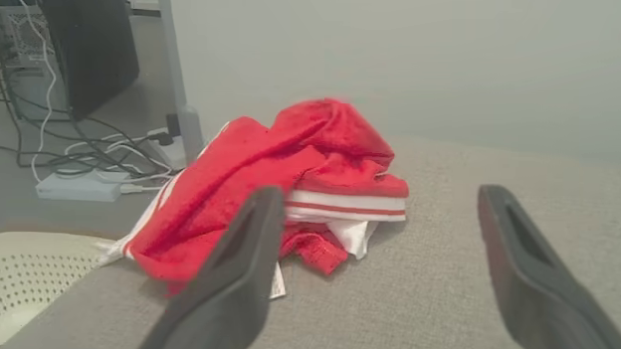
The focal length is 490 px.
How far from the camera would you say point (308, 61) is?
0.874 m

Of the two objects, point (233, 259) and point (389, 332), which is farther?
point (389, 332)

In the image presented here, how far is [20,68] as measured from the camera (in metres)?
1.559

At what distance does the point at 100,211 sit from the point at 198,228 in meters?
0.875

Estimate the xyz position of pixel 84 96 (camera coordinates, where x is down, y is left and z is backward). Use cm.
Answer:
(-24.4, 69.6, -162.2)

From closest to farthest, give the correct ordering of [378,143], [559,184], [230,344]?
[230,344], [378,143], [559,184]

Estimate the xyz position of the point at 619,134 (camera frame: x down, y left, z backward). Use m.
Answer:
(-0.058, -0.475, -0.697)

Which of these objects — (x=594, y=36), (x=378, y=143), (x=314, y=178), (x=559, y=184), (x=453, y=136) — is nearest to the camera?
(x=314, y=178)

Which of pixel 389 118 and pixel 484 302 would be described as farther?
pixel 389 118

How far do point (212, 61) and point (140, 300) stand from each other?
0.692m

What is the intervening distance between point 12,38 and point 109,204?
28.37 inches

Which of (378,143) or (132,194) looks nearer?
(378,143)

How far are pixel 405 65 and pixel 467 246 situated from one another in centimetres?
51.3

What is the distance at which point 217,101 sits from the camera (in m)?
1.002

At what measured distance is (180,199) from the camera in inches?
13.72

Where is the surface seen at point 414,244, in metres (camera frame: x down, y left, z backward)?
(0.051, -0.075, -0.353)

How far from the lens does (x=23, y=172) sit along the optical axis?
132.5 cm

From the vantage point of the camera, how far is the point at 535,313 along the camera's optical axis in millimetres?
74

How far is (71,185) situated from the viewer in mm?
1220

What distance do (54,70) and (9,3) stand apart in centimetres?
21.2

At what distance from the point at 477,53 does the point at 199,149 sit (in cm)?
59.7

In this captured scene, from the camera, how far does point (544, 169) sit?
1.468 feet

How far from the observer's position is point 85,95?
1.632 m
